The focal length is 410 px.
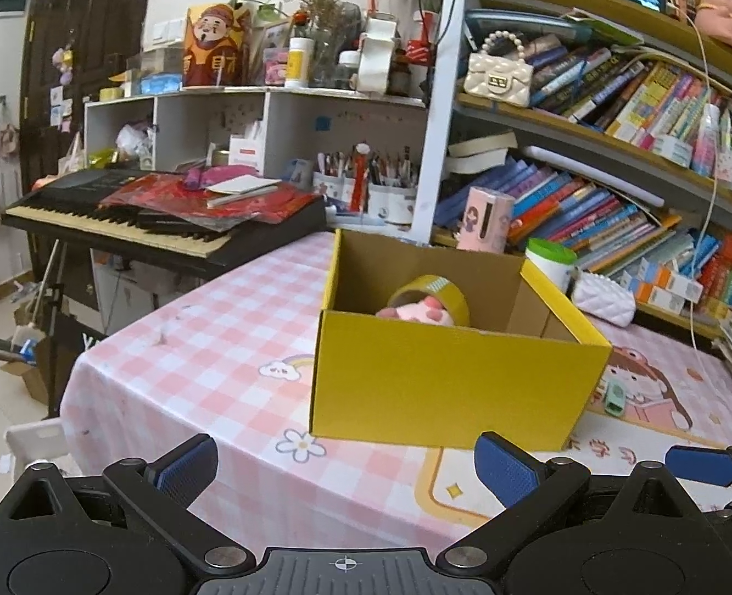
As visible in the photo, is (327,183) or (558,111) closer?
(558,111)

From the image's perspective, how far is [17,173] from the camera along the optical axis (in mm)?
1709

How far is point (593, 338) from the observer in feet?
1.053

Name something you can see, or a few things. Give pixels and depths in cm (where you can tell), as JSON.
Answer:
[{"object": "pink checked tablecloth", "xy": [214, 344], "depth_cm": 43.0}, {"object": "yellow cardboard box", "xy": [451, 382], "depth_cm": 30.3}, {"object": "pink plush toy", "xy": [420, 313]}, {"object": "keyboard", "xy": [154, 223], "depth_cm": 69.4}]

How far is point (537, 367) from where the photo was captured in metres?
0.299

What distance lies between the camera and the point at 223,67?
0.883 metres

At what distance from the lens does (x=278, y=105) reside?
0.916 meters

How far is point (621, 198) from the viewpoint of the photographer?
713 mm

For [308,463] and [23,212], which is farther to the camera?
[23,212]

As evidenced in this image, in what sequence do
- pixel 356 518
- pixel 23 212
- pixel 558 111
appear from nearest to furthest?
pixel 356 518 → pixel 558 111 → pixel 23 212

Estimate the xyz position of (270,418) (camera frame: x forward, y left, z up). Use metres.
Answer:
(0.338, 0.083, -0.105)

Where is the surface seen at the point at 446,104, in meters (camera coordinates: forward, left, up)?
(0.697, -0.152, 0.362)

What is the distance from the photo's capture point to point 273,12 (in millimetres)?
966

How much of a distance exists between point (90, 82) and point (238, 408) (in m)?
1.842

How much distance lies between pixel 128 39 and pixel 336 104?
3.306 feet

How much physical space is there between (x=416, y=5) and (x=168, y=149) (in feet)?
2.657

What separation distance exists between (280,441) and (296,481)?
4.1 centimetres

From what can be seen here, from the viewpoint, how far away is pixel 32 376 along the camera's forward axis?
1116 mm
